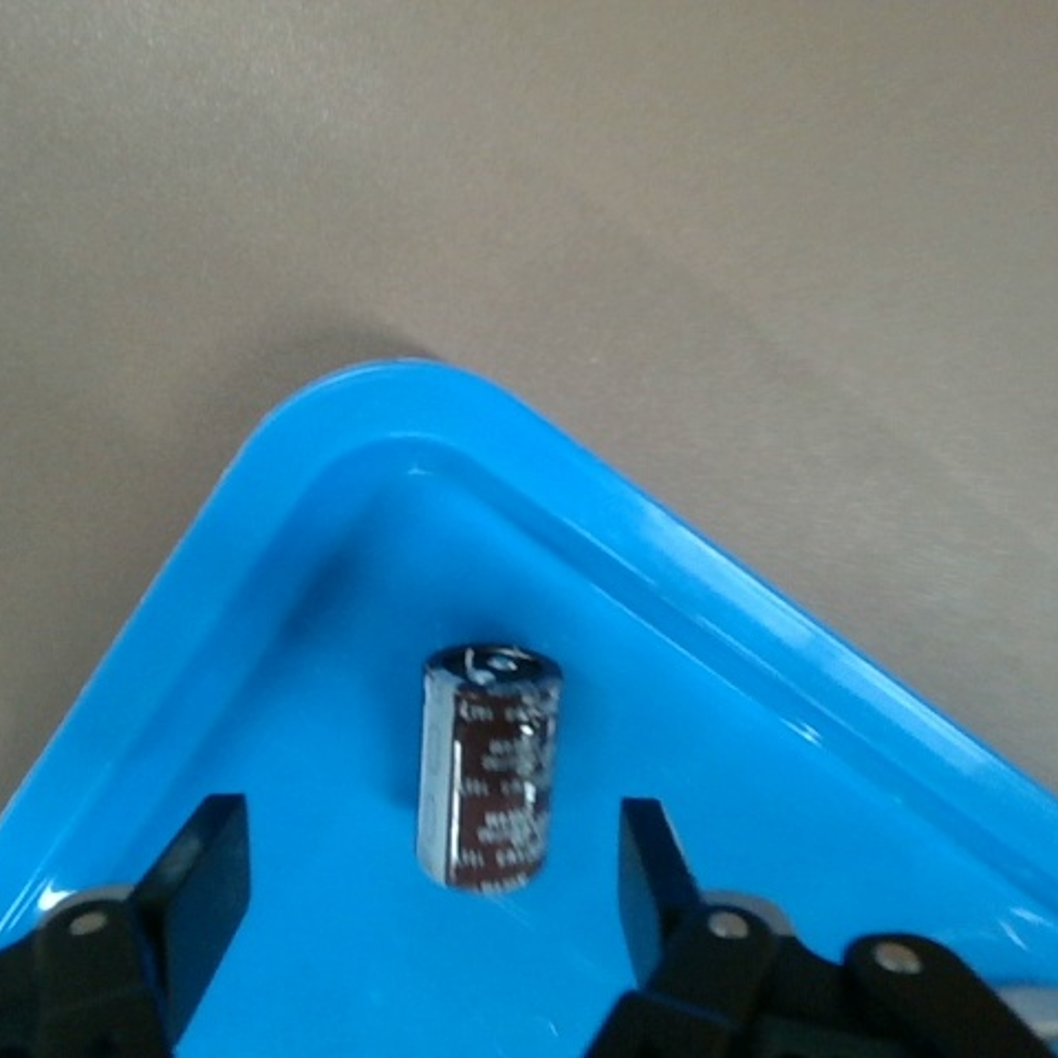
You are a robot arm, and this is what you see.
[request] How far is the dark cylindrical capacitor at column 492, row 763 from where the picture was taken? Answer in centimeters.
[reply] 17.3 cm
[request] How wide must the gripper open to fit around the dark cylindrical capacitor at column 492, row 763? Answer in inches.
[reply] 1.1 in
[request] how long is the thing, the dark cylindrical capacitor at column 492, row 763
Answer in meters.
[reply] 0.052 m
